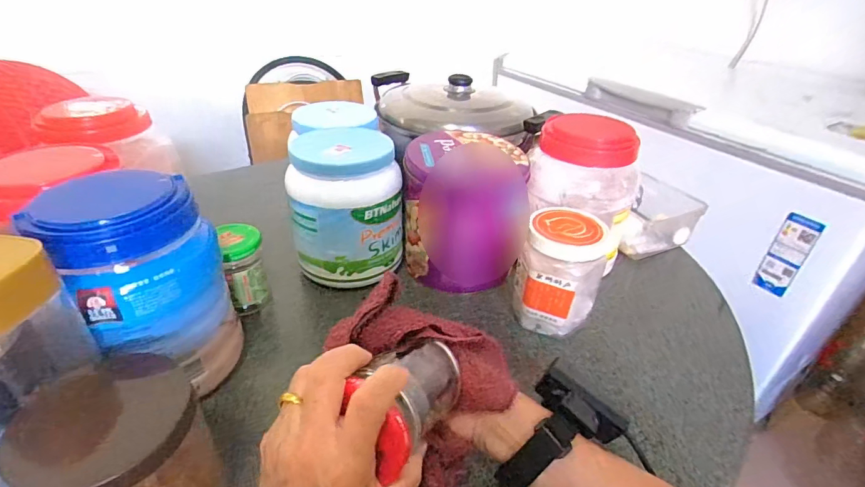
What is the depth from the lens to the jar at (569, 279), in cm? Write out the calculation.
Edges: (562, 207), (562, 336)
Real span parallel to the image plane ≈ 14.8 cm
Apparent span = 336 - 207 = 129 px
Focal length ≈ 450 px
Depth = focal length × real span / apparent span = 450 × 14.8 / 129 = 51.6 cm
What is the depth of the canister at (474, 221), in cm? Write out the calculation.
Edges: (465, 131), (465, 293)
Real span parallel to the image plane ≈ 21.4 cm
Apparent span = 293 - 131 = 162 px
Depth = focal length × real span / apparent span = 450 × 21.4 / 162 = 59.4 cm
